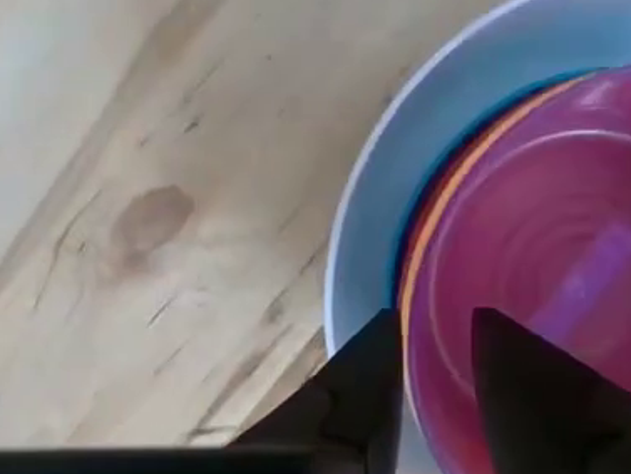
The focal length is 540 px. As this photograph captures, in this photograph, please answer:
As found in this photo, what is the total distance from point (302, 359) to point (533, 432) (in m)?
0.132

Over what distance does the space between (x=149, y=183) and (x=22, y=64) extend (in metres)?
0.051

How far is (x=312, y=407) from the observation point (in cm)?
6.6

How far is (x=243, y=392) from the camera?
0.651ft

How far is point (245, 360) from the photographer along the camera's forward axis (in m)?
0.196

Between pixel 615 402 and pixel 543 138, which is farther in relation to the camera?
pixel 543 138

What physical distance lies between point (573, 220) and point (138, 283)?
0.465 feet

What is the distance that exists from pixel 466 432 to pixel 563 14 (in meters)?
0.106

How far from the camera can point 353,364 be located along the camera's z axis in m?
0.078

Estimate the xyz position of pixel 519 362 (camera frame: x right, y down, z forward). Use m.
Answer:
(0.030, 0.018, 0.076)

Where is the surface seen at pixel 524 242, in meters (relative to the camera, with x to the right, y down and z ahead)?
(0.061, 0.001, 0.151)

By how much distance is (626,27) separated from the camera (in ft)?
0.412

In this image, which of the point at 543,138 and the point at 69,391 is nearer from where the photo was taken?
the point at 543,138

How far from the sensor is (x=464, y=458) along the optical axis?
128 mm

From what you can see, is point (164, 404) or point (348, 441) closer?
point (348, 441)

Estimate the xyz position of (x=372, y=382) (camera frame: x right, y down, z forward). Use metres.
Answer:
(0.008, 0.020, 0.072)

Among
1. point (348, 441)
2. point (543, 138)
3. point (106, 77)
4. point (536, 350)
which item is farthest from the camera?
point (106, 77)

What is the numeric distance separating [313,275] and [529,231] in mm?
76

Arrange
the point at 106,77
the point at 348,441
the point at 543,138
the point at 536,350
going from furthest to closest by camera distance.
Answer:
the point at 106,77 > the point at 543,138 > the point at 536,350 > the point at 348,441

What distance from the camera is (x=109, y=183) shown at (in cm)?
18.5

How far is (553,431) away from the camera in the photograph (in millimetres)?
63

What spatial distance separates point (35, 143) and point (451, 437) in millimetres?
153

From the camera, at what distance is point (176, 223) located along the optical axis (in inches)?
7.38
